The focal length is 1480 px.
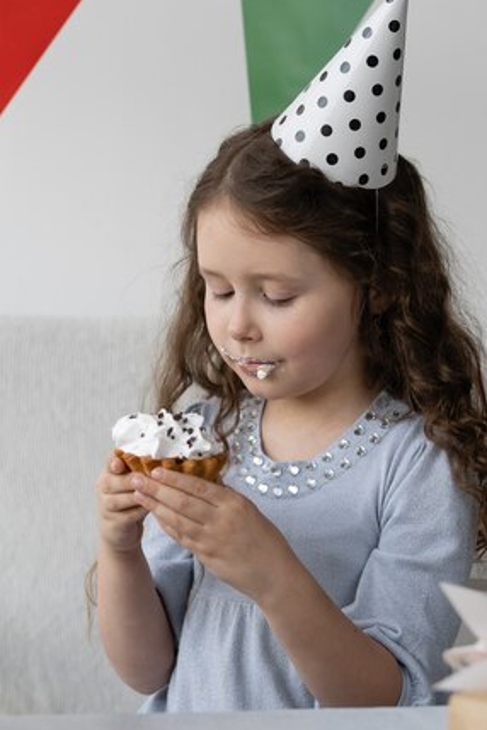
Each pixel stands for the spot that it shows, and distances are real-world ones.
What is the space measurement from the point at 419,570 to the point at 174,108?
3.07 ft

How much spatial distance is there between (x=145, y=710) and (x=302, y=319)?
1.52 ft

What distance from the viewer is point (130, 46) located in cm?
207

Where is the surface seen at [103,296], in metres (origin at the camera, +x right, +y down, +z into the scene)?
(-0.20, -0.10, 2.09)

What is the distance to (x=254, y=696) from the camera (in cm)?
142

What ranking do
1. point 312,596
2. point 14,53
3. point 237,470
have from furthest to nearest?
point 14,53, point 237,470, point 312,596

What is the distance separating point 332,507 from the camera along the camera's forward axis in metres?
1.46

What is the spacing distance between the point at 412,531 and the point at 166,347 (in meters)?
0.50

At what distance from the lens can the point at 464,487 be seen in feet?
4.70

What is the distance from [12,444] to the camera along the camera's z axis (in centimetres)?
183

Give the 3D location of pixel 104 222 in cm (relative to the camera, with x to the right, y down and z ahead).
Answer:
(-20, -20, 208)

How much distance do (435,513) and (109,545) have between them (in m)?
0.31

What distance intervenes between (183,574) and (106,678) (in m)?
0.39

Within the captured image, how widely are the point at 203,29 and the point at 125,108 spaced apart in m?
0.16

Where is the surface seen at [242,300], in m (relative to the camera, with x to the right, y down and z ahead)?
(0.00, -0.06, 1.36)

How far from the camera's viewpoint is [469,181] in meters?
2.17

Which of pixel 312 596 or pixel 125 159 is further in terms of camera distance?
pixel 125 159

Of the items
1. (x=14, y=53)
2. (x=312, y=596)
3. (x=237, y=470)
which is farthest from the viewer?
(x=14, y=53)

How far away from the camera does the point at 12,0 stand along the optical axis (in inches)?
78.8

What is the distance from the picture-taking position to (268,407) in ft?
5.14

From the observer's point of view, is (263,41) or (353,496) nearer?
(353,496)

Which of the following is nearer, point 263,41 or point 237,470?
point 237,470

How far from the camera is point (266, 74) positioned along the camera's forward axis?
6.80ft
